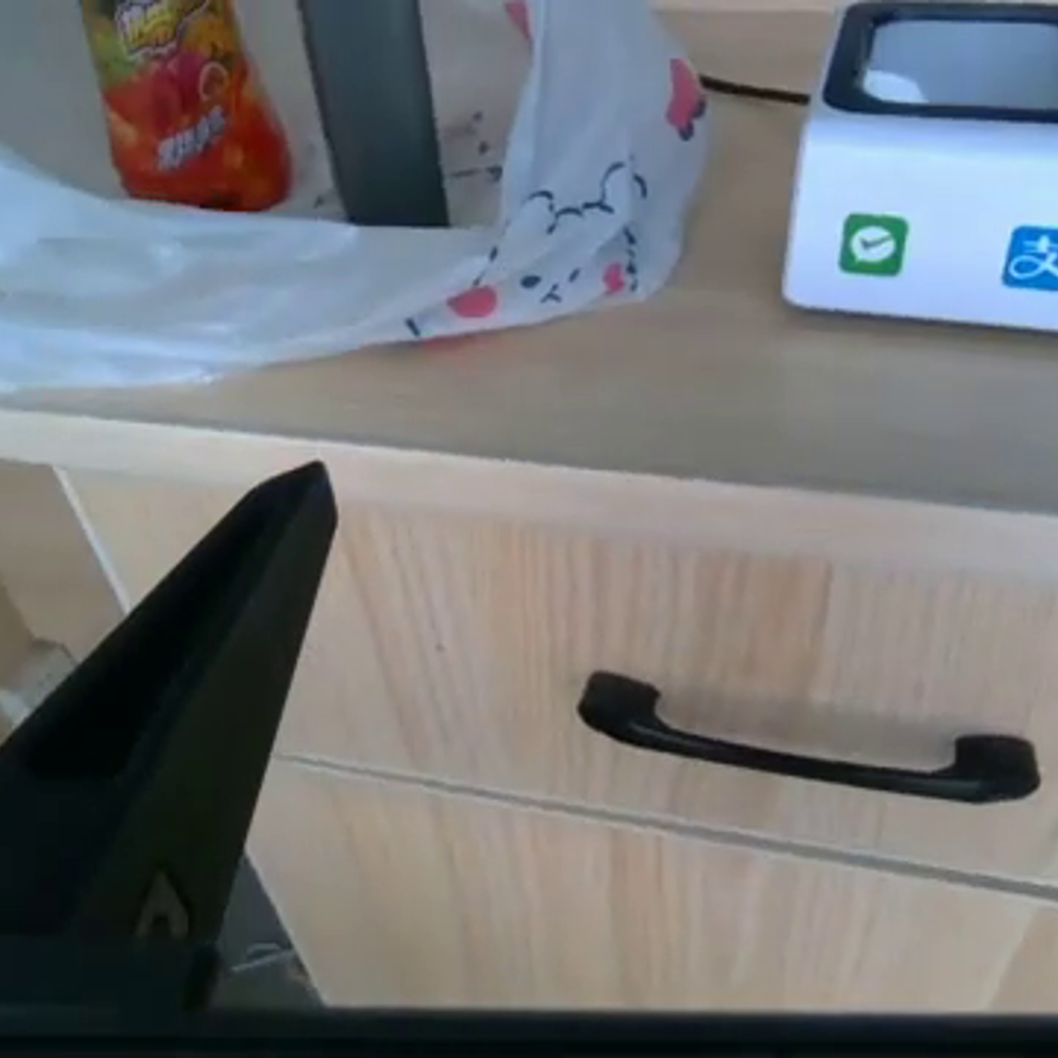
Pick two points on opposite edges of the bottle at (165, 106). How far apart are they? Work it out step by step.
Physical size ≈ 5.4 cm
Endpoints: (107, 118), (260, 87)
Size in pixels = √((260 - 107)² + (118 - 87)²) = 156 px
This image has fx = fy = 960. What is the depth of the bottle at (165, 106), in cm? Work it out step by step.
Depth = focal length · physical size / size in pixels = 960 · 5.4 / 156 = 33.2 cm
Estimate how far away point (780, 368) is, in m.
0.284
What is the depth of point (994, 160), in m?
0.270
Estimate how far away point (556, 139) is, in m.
0.286
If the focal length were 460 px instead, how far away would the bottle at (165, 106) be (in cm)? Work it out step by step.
Depth = focal length · physical size / size in pixels = 460 · 5.4 / 156 = 15.9 cm
